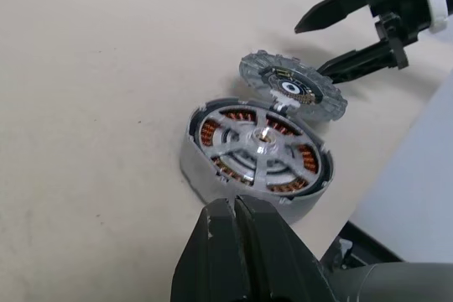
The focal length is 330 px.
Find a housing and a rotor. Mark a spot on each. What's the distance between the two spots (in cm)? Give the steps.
Housing: at (203, 164), depth ~ 17.9 cm
Rotor: at (263, 145), depth ~ 20.0 cm
Gap in the image plane ~ 3.9 cm
Depth gap = 20.0 - 17.9 = 2.1 cm
Distance = sqrt(gap in the image plane**2 + depth gap**2) = sqrt(3.9**2 + 2.1**2) = 4.4 cm
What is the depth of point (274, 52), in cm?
34.7
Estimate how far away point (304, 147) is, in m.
0.210
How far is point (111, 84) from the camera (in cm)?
23.8
